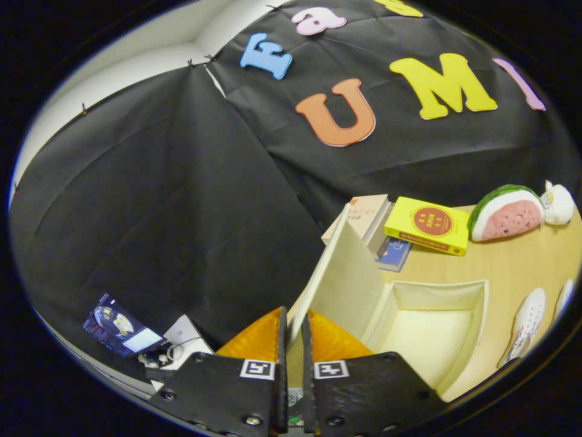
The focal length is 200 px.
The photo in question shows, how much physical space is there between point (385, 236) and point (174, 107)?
45.13 inches

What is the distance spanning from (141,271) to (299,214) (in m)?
0.90

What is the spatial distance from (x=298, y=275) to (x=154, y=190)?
917 mm

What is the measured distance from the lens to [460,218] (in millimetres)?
440

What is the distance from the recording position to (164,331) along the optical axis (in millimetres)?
678

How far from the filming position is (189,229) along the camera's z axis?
2.608 feet

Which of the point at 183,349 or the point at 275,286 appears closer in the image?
the point at 183,349

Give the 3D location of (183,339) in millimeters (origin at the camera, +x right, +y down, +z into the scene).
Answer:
(-500, 620, 608)

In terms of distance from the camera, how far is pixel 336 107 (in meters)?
0.69

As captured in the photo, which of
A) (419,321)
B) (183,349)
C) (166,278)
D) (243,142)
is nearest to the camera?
(419,321)

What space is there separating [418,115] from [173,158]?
104.0cm

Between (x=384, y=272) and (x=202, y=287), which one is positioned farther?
(x=202, y=287)

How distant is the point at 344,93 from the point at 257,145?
21.09 inches

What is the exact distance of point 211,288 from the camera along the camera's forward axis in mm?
841

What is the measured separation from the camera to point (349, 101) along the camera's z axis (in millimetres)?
641

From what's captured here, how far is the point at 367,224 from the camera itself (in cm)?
60.4

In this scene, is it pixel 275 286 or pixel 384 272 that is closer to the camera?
pixel 384 272

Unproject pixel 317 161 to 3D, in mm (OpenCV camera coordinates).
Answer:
(128, -316, 909)

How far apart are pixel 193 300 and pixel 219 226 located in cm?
45.0

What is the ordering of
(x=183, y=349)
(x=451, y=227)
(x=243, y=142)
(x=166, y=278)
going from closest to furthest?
1. (x=451, y=227)
2. (x=183, y=349)
3. (x=166, y=278)
4. (x=243, y=142)

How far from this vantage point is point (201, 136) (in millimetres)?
791

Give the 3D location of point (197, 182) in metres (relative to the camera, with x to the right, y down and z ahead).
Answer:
(-0.424, -0.188, 0.804)

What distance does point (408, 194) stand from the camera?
0.74 meters
